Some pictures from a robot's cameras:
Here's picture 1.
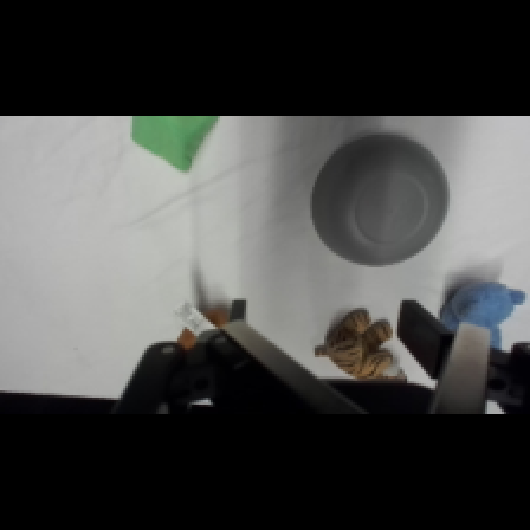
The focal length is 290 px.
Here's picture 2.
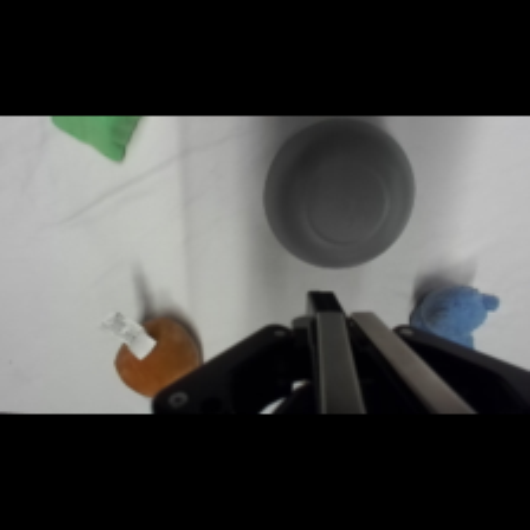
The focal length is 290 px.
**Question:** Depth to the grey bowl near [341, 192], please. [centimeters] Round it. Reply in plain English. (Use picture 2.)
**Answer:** It's about 29 centimeters away.

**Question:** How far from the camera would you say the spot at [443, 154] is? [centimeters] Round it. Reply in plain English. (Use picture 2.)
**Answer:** It's 33 centimeters away.

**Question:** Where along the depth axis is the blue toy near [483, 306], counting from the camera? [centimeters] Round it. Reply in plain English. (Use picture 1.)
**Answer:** Approximately 35 centimeters.

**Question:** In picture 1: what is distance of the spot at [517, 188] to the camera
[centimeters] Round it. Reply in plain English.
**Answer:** It's 38 centimeters away.

